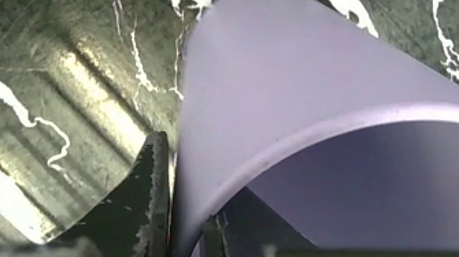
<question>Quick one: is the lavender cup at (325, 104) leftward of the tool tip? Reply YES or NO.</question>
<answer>NO</answer>
